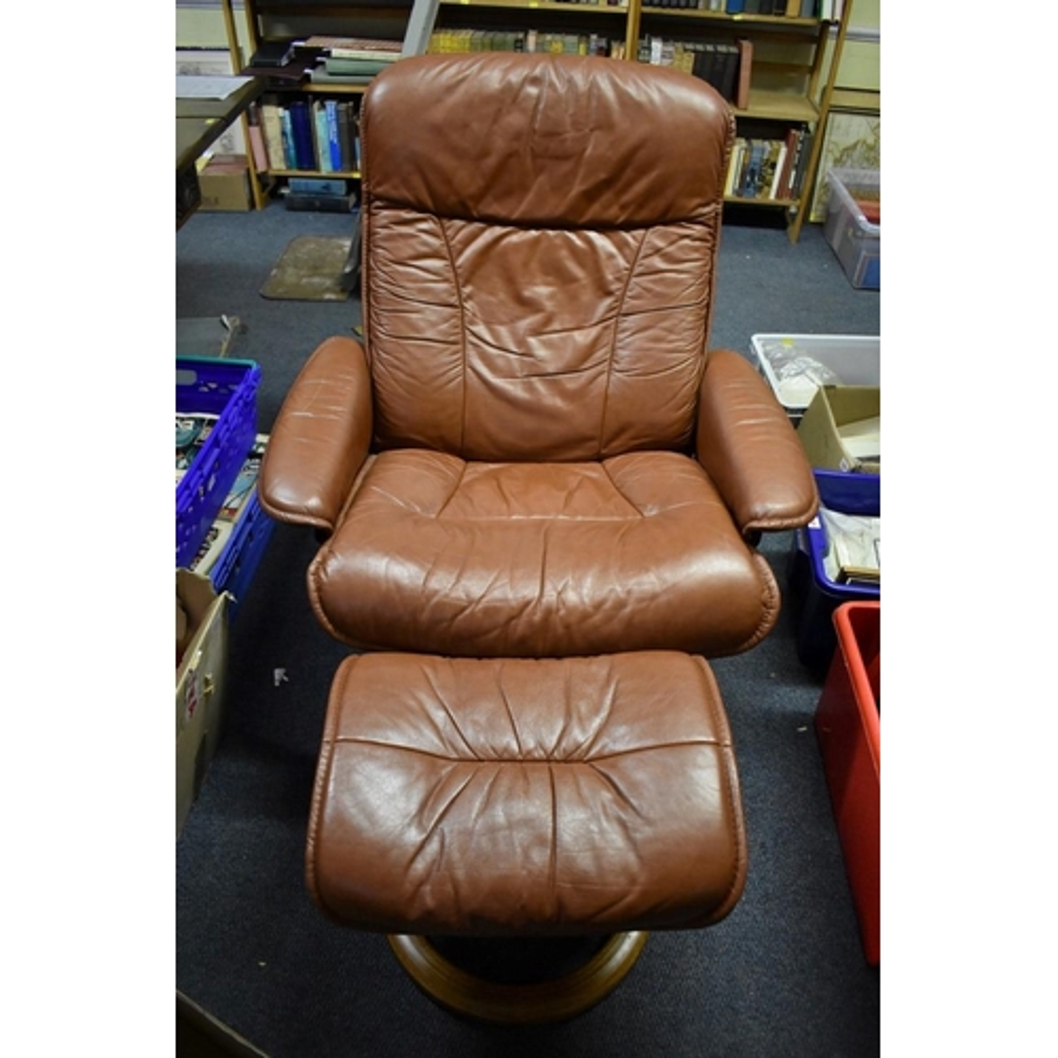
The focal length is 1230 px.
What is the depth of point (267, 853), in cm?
162.4
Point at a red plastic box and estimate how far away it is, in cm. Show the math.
Location: (858, 758)
Endpoints: (849, 606), (870, 961)
Apparent size = √((870 - 849)² + (961 - 606)²) = 356 px
Physical size ≈ 46.5 cm
Depth = focal length · physical size / apparent size = 1230 · 46.5 / 356 = 160.7 cm
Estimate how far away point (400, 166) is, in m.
1.68
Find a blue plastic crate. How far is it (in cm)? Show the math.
Location: (221, 443)
Endpoints: (185, 566), (227, 360)
Apparent size = √((227 - 185)² + (566 - 360)²) = 210 px
Physical size ≈ 31.6 cm
Depth = focal length · physical size / apparent size = 1230 · 31.6 / 210 = 185.1 cm
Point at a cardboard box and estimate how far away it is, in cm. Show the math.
Location: (197, 682)
Endpoints: (178, 836), (204, 578)
Apparent size = √((204 - 178)² + (836 - 578)²) = 259 px
Physical size ≈ 34.2 cm
Depth = focal length · physical size / apparent size = 1230 · 34.2 / 259 = 162.4 cm
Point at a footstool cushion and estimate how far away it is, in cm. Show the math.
Location: (527, 796)
Endpoints: (316, 796), (739, 796)
Apparent size = 739 - 316 = 423 px
Physical size ≈ 44.7 cm
Depth = focal length · physical size / apparent size = 1230 · 44.7 / 423 = 130.0 cm
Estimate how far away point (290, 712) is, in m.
1.79
